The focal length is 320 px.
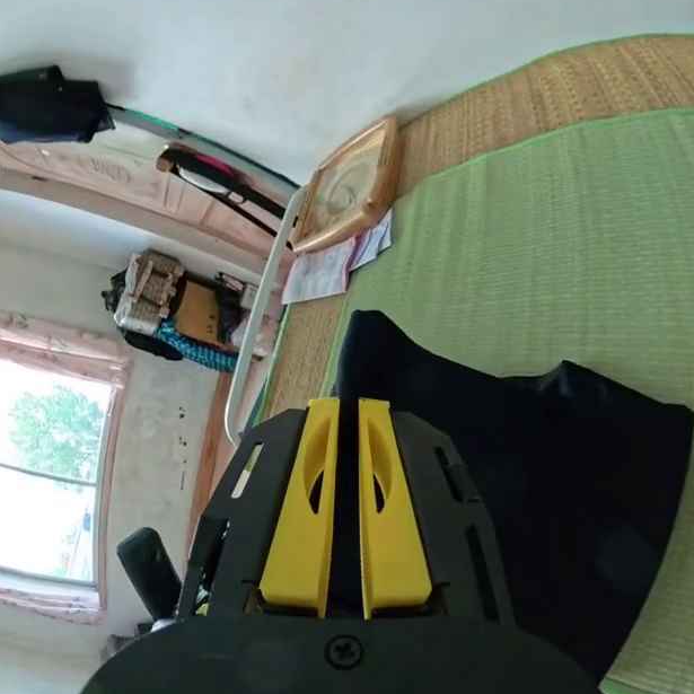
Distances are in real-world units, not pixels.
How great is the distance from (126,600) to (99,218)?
5.324 meters

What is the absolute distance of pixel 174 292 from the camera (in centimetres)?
312.8

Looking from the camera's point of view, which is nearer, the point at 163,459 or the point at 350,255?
the point at 350,255

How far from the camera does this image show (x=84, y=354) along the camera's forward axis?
132.93 inches

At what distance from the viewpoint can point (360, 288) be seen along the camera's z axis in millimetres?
1087

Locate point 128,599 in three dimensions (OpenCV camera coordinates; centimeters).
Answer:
(-354.4, 375.8, 318.0)

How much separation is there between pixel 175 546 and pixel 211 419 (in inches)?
83.17

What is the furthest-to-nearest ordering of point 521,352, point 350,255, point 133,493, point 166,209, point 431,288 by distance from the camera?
point 133,493 > point 166,209 > point 350,255 > point 431,288 > point 521,352

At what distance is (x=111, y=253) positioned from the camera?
3123mm

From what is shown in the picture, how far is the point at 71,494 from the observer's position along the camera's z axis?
323.3 cm

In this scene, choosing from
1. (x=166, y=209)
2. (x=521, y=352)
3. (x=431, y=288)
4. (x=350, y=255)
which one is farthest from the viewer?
(x=166, y=209)

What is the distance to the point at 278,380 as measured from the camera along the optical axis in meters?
1.314

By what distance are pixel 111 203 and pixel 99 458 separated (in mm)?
3388

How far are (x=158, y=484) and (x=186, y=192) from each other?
12.564 ft

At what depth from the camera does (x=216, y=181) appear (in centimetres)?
165.6

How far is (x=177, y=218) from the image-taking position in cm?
262.9

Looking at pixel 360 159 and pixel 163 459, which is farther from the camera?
pixel 163 459

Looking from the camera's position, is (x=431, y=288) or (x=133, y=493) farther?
(x=133, y=493)

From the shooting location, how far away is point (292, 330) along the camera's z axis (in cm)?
137.1

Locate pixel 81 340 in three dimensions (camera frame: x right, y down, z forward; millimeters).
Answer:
(-3457, -258, 3334)

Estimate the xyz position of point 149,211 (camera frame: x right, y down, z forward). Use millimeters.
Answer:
(-1819, -1346, 2559)

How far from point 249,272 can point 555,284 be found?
305.8cm

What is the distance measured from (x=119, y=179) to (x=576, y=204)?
2.890 m
